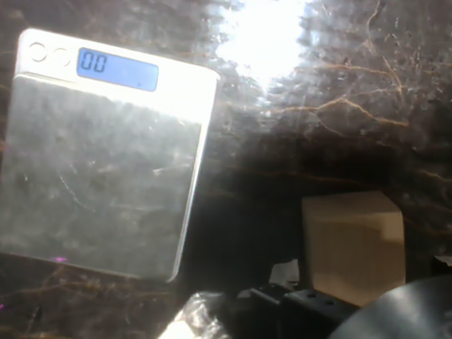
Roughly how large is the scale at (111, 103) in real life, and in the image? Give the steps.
True size ≈ 12.5 cm
Opposite edges: (75, 265), (121, 48)
Size in the image = √((121 - 75)² + (265 - 48)²) = 222 px
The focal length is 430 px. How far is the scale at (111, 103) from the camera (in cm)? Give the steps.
Distance from the camera = focal length · true size / size in the image = 430 · 12.5 / 222 = 24.2 cm
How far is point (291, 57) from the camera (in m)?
0.250
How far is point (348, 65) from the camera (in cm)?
25.2
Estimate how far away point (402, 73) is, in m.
0.255
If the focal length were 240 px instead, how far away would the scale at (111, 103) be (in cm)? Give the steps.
Distance from the camera = focal length · true size / size in the image = 240 · 12.5 / 222 = 13.5 cm
